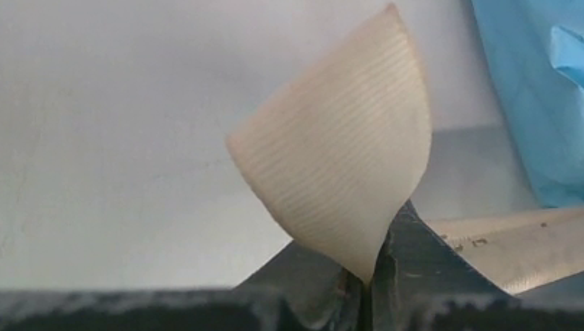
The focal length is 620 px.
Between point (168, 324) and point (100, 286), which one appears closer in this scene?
point (168, 324)

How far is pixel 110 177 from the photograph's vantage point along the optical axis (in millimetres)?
163

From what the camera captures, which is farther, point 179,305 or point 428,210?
point 428,210

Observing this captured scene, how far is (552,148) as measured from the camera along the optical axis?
0.556 feet

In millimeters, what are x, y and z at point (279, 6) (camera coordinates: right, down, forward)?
(-3, -44, 172)

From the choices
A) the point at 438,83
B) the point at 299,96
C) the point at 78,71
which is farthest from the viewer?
the point at 438,83

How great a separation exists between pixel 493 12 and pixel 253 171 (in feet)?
0.366

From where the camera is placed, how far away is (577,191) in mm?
174

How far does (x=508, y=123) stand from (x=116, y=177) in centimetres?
11.8

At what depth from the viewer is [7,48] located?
6.12 inches

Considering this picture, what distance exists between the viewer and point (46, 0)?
157mm

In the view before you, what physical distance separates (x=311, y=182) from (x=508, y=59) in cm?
10.9

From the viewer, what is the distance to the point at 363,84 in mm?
83

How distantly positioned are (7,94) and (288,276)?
10.2 cm

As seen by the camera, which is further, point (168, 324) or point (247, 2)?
point (247, 2)

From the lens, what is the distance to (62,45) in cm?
15.8

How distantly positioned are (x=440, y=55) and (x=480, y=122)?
25 mm

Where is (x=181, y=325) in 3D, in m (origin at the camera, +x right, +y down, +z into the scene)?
(-0.006, 0.008, 0.035)

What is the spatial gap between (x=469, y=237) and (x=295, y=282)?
98mm

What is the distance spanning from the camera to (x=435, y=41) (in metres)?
0.185

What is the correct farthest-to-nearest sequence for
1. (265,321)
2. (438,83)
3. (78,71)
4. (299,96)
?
(438,83), (78,71), (299,96), (265,321)

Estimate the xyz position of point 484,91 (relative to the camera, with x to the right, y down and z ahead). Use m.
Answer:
(0.062, -0.023, 0.191)

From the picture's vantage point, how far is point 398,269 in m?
0.086
